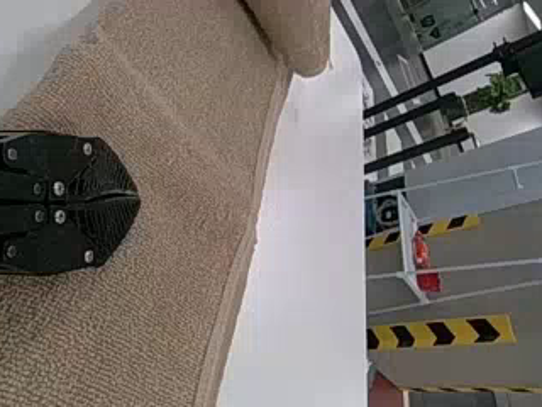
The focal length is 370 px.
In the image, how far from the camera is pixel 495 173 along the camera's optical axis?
2259mm

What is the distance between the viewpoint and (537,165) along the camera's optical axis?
2124 mm

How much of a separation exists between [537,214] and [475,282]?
479mm

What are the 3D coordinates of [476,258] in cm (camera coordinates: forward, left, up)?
(203.8, -109.6, -29.5)

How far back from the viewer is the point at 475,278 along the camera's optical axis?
6.444ft

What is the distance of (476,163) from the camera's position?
2.40 meters

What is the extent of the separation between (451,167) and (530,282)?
983 mm

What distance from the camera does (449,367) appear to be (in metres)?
2.16

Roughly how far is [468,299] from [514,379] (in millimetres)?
635

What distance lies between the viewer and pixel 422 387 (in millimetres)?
2502

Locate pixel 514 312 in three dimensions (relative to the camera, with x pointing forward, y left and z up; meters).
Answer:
(1.766, -1.116, -0.504)

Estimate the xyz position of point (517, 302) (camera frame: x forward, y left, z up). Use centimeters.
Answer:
(177.9, -113.9, -46.0)

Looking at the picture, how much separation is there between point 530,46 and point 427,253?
1106 mm

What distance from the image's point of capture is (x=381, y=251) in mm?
2410

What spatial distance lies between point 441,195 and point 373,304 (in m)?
0.82

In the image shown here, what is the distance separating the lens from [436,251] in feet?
7.21

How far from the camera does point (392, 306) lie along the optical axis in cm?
214.6

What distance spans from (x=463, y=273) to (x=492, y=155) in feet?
2.76
